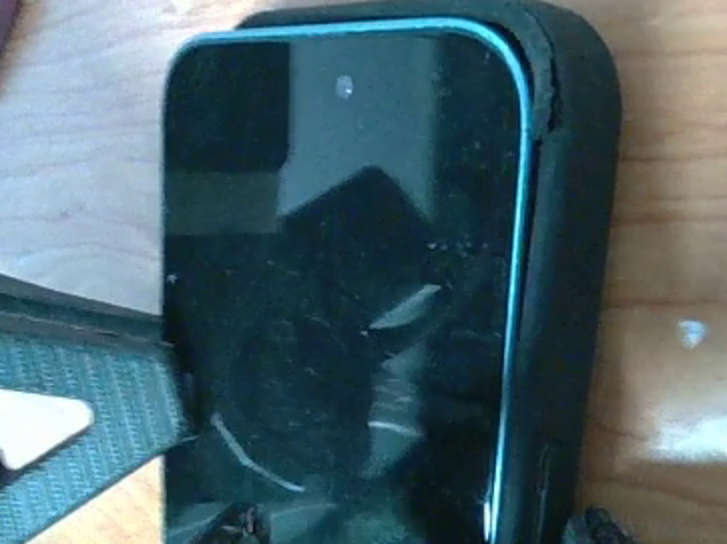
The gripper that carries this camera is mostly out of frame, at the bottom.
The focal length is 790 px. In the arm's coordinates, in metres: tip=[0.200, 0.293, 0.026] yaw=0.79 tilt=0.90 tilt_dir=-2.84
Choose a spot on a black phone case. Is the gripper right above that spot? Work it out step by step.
Black phone case: at (565, 57)
Spot straight below the gripper: (419, 536)
Offset right in the image ≈ 0.017 m
Offset up in the image ≈ 0.055 m
Image right, in the arm's axes = (cos(yaw), sin(yaw)) = (cos(0.79), sin(0.79)) = (0.704, 0.710)
Image up, in the arm's axes = (-sin(yaw), cos(yaw)) = (-0.710, 0.704)
Move = offset right × image right + offset up × image up = 0.017 × (0.704, 0.710) + 0.055 × (-0.710, 0.704) = (-0.027, 0.051) m
Target = tip + move = (0.200, 0.293) + (-0.027, 0.051) = (0.173, 0.344) m
Length of the move = √((-0.027)² + 0.051²) = 0.058 m
Lined up (within 0.02 m)? 0.058 ≥ 0.02, so no
